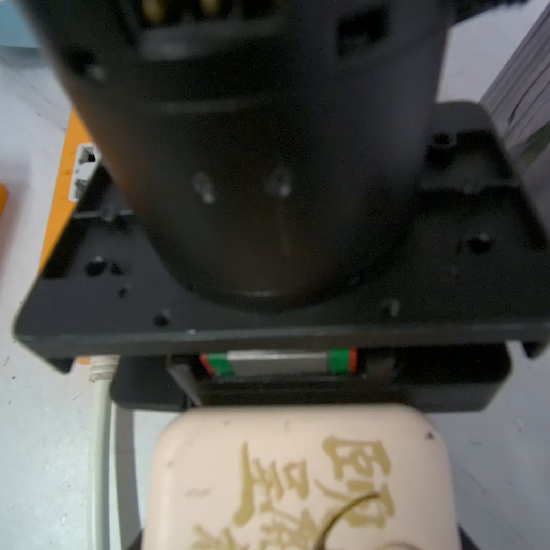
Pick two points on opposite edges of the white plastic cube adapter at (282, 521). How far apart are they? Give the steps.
Physical span ~ 5.2 cm
Edges: (147, 521), (456, 521)
Span in pixels = 456 - 147 = 309 px
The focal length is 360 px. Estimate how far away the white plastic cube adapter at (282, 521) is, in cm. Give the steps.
Depth = focal length * physical span / span in pixels = 360 * 5.2 / 309 = 6.1 cm
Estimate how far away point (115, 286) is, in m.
0.07
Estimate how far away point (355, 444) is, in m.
0.06
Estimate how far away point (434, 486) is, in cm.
6.1
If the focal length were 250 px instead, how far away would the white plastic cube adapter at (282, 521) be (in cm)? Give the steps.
Depth = focal length * physical span / span in pixels = 250 * 5.2 / 309 = 4.2 cm
